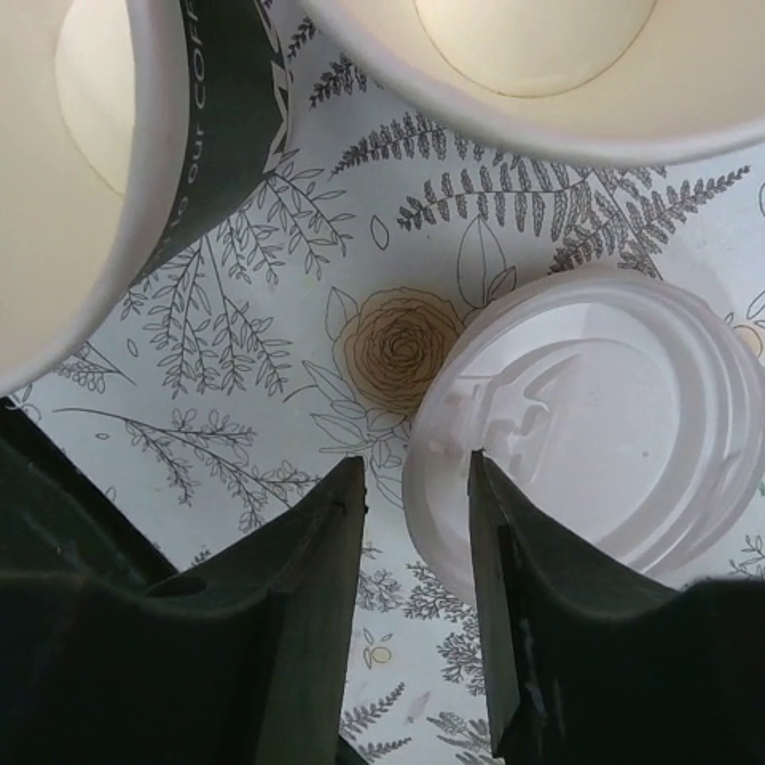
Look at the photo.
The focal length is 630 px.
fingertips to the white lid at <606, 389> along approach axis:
3 centimetres
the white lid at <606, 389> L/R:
right
